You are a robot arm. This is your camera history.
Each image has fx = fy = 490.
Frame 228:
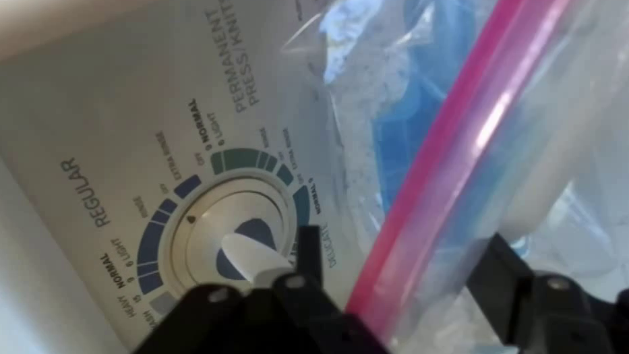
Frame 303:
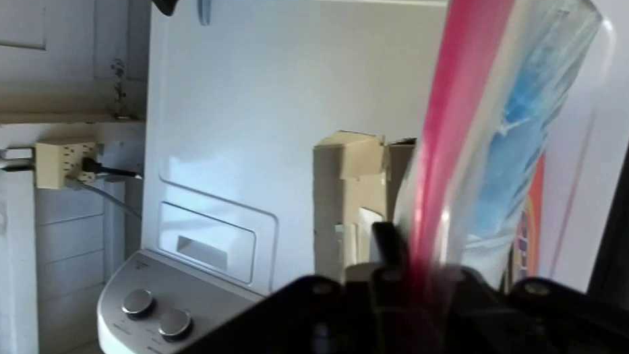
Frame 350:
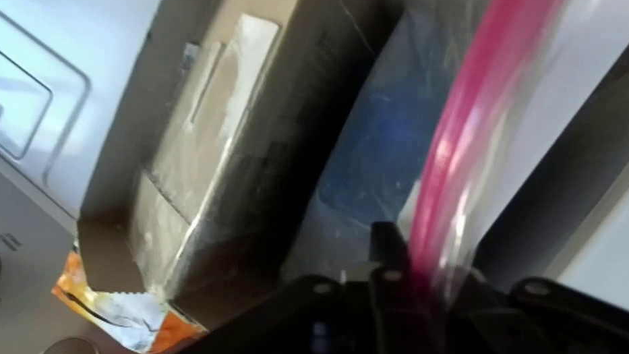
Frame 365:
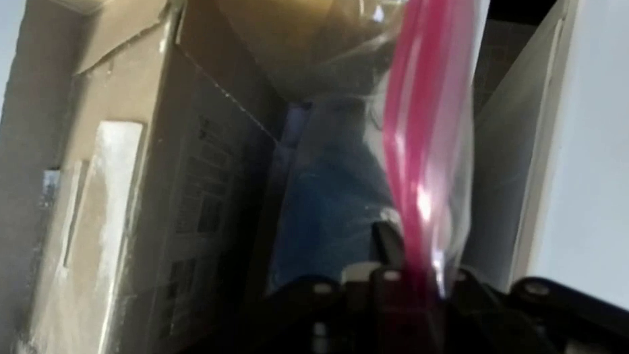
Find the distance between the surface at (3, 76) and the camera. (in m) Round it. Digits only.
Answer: 0.47
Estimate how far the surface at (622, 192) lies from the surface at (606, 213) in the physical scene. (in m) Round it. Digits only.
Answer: 0.02
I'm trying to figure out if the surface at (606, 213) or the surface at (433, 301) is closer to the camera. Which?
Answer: surface at (433, 301)
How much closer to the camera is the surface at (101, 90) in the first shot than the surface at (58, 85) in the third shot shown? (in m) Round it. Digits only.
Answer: 0.39
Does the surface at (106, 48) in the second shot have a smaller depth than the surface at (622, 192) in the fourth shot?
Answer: no
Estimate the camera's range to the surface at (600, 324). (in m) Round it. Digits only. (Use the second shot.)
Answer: 0.11
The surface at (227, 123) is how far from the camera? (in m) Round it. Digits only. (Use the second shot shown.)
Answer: 0.81
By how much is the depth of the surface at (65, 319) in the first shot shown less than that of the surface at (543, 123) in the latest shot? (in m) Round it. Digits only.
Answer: 0.20
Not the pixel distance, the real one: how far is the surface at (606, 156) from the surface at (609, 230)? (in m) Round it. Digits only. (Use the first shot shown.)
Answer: 0.05
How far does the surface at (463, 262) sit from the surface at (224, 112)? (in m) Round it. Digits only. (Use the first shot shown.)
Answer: 0.12
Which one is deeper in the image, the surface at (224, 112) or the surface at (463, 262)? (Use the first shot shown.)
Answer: surface at (224, 112)
